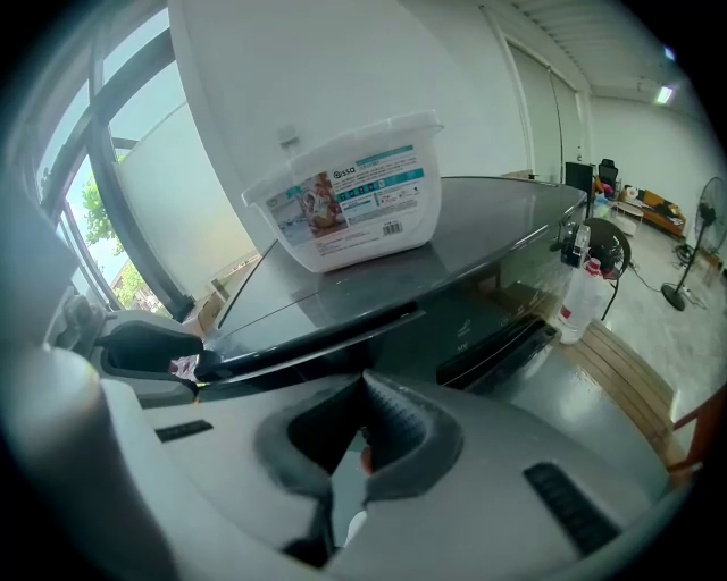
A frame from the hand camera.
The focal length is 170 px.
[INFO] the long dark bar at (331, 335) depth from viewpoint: 10.7 centimeters.
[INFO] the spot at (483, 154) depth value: 85.8 centimeters.
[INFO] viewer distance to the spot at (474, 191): 24.2 centimeters.
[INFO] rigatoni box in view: No.
